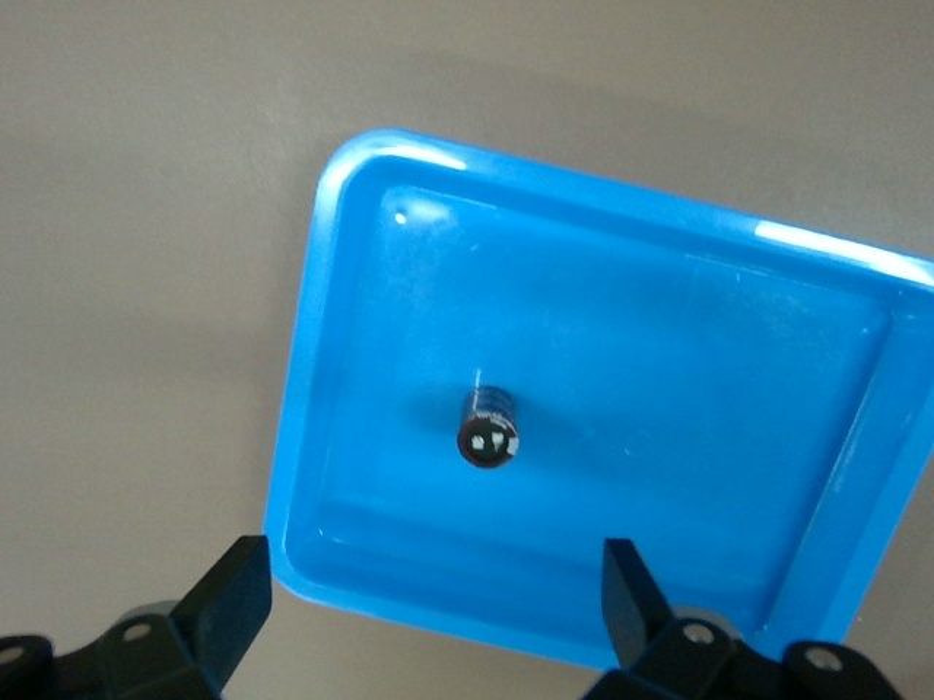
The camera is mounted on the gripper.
So if I just push forward from here, do I pass within 0.48 inches of the capacitor near x=491, y=432? Return JSON.
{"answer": false}
After a 3 inches push forward along its pointing axis, is the end effector still shy of the capacitor near x=491, y=432? Return JSON.
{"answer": true}
How far ahead of the fingertips is the tray near x=337, y=190, measured along the gripper's pointing direction? Use inches. Return JSON.
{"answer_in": 4.6}
how far up or down should you move the gripper, in its own frame, to line up on the tray near x=337, y=190? Use inches. Return JSON. Count down as positive.
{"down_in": -5.2}
side-to-side offset of the tray near x=337, y=190 from fingertips
Use inches. Return JSON. Positive means right.
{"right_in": -2.1}
